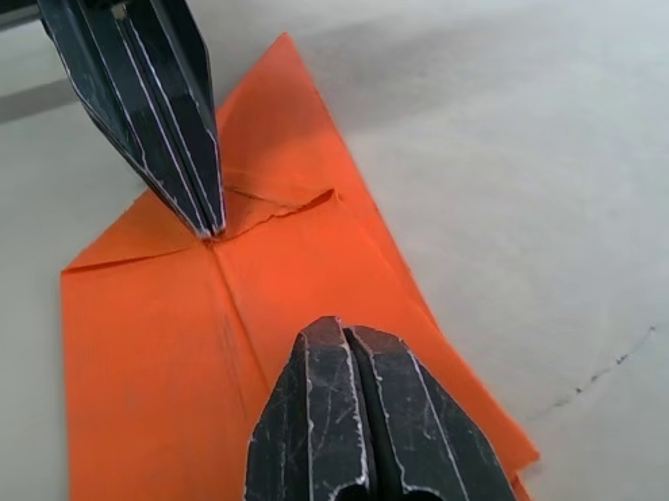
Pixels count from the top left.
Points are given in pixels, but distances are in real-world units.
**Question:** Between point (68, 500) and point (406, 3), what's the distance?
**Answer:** ~6.1 in

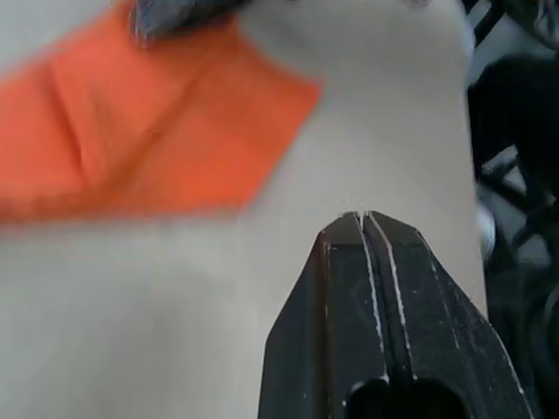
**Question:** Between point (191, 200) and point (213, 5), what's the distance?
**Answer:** ~2.9 in

